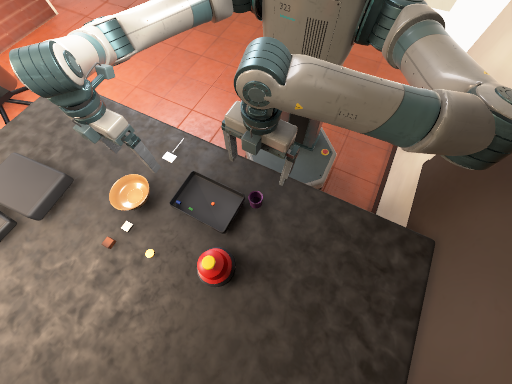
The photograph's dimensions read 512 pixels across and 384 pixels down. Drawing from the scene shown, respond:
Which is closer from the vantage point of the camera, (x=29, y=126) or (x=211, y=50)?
(x=29, y=126)

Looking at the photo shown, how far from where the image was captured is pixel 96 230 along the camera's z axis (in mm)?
754

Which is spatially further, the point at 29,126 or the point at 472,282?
the point at 29,126

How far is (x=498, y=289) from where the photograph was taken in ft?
1.48

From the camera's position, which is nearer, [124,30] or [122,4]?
[124,30]

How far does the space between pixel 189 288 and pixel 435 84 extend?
0.76 metres

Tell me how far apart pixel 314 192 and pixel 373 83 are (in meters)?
0.53

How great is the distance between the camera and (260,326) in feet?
2.05

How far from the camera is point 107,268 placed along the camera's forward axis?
70.2 centimetres

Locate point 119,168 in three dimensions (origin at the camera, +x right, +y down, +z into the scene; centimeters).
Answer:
(-52.4, -9.0, 85.1)

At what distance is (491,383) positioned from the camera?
39.0 cm

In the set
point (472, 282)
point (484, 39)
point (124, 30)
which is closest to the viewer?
point (472, 282)

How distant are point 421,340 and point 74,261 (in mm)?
1042

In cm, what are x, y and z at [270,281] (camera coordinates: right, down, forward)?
(4.4, 27.1, 67.2)

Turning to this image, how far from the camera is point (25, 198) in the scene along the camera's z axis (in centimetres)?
75.0

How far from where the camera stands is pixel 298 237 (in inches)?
28.47

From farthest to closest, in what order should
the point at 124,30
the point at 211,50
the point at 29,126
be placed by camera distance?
1. the point at 211,50
2. the point at 29,126
3. the point at 124,30

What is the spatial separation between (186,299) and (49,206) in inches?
23.40

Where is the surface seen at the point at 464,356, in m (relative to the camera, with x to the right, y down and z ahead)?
(0.429, 0.339, 0.456)

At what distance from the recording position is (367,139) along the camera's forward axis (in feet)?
5.73

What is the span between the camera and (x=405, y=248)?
69.9 centimetres

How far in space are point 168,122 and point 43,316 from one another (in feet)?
5.12

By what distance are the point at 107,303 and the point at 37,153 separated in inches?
27.32
